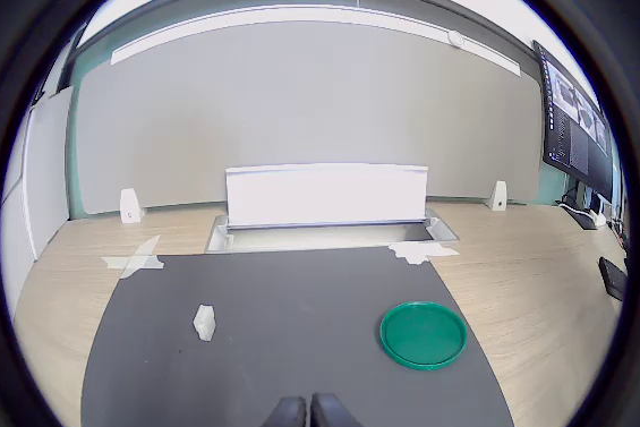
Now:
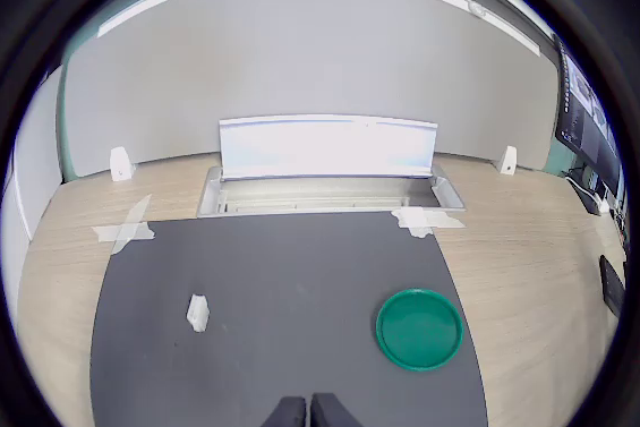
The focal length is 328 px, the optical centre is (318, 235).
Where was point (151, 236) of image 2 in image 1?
[160, 266]
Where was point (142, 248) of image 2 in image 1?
[151, 275]
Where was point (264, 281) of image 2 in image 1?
[269, 301]
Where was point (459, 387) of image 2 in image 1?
[471, 382]
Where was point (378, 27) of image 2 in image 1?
[367, 74]
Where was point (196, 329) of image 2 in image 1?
[202, 337]
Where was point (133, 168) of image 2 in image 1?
[142, 212]
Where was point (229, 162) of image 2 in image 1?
[235, 211]
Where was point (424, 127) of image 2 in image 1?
[415, 170]
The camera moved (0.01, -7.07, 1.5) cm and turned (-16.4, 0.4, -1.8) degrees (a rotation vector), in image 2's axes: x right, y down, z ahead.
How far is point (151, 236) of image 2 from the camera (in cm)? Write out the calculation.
Same point in image 1: (160, 266)
Lens distortion: too large to triangulate
Estimated depth ~ 33.4 cm
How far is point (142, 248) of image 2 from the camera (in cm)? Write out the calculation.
Same point in image 1: (151, 275)
Lens distortion: too large to triangulate
Estimated depth ~ 31.9 cm
